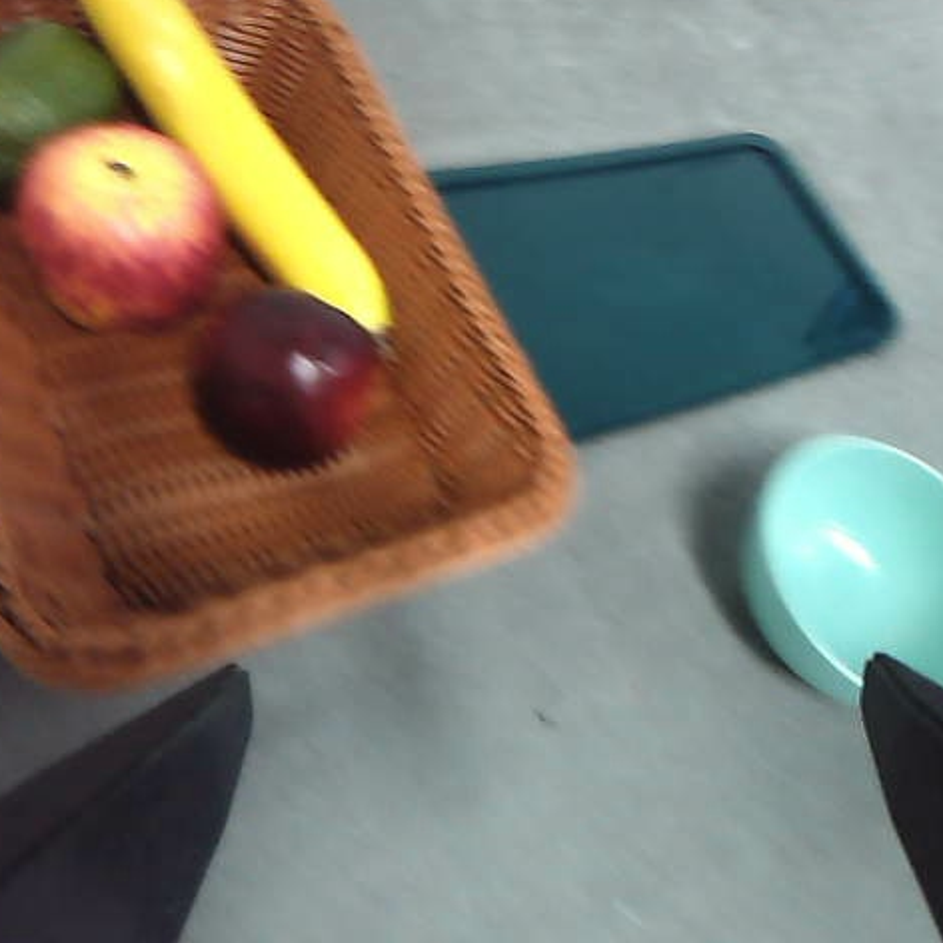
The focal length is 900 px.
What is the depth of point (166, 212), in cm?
32.0
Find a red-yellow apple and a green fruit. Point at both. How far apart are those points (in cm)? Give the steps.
Red-yellow apple: pixel (118, 224), depth ~ 31.0 cm
Green fruit: pixel (16, 98), depth ~ 33.5 cm
Difference in the image plane ~ 7.3 cm
Depth difference = 33.5 - 31.0 = 2.5 cm
Straight-line distance = sqrt(difference in the image plane**2 + depth difference**2) = sqrt(7.3**2 + 2.5**2) = 7.7 cm
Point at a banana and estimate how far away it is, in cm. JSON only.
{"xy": [236, 150], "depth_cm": 36.3}
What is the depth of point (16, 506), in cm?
27.9
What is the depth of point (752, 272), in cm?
51.6
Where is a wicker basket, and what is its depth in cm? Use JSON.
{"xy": [500, 510], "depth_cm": 32.6}
